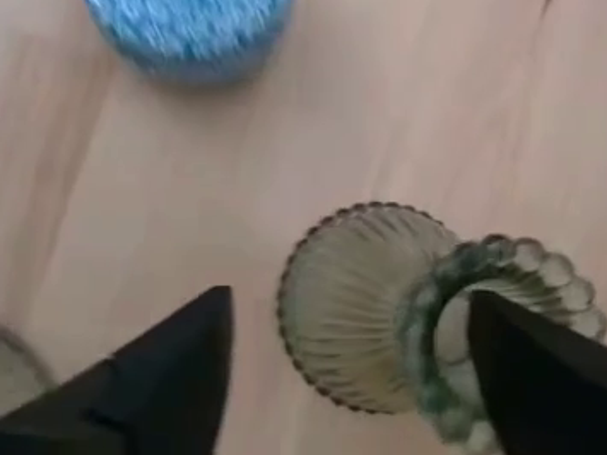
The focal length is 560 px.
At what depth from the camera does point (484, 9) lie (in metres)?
0.196

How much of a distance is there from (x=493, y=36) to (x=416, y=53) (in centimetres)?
2.9

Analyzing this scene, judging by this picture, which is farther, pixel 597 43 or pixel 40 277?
pixel 597 43

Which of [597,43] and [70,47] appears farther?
[597,43]

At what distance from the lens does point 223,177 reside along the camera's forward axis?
0.182 metres

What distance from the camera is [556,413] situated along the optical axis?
76mm

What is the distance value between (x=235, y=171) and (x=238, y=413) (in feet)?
0.255

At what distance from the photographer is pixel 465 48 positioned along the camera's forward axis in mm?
195

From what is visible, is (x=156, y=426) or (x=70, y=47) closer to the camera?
(x=156, y=426)

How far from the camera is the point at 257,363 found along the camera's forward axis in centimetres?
17.9

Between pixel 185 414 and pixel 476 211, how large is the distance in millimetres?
140

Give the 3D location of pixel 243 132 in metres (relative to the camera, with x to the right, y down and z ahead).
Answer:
(-0.020, -0.032, 0.184)

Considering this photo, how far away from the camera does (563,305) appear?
0.373 feet

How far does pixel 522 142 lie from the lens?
19.5 cm

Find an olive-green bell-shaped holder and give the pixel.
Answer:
[359,307]

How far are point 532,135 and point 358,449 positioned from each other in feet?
0.403

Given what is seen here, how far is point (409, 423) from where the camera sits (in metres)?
0.184

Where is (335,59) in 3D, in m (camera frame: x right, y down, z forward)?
(0.011, -0.058, 0.189)
